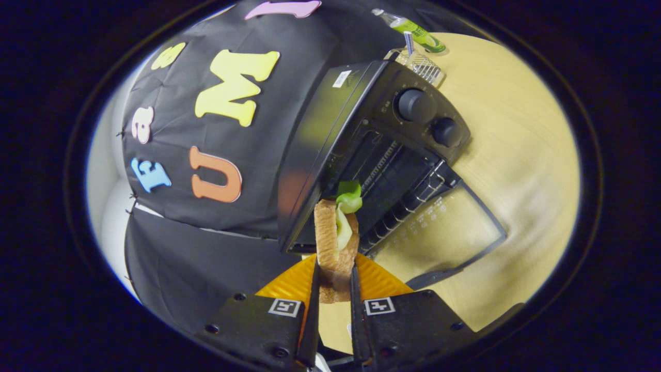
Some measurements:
distance from the surface at (425, 133) to the surface at (279, 140) (inches)? Reply in plain English.
Answer: About 22 inches.
In three-dimensional space, how far apart are the surface at (222, 96) and the surface at (213, 104) (inches)? Reply in plain English.
Answer: approx 2 inches
depth check: the surface at (279, 140) vs the surface at (425, 133), which is farther
Reply in plain English.
Answer: I think the surface at (279, 140).
Can you estimate how far the surface at (248, 179) is from the surface at (262, 150) (inches)? Reply in plain English.
Answer: The distance is about 7 inches.
farther from camera: the surface at (230, 130) than the surface at (248, 179)? Answer yes or no.
Answer: no
